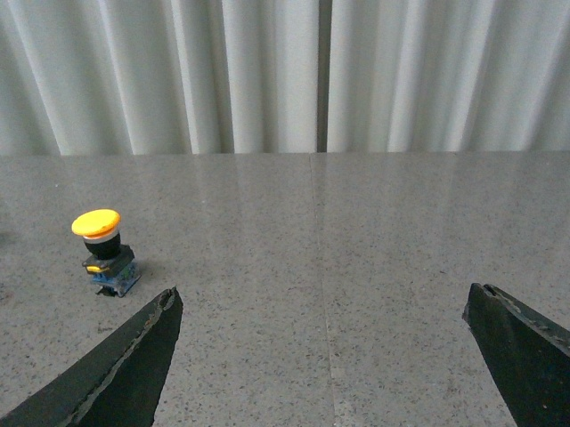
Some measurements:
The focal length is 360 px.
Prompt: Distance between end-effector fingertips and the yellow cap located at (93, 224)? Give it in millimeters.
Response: 263 millimeters

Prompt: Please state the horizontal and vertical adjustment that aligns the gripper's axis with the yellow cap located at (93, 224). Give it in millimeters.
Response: 172 millimeters left, then 86 millimeters down

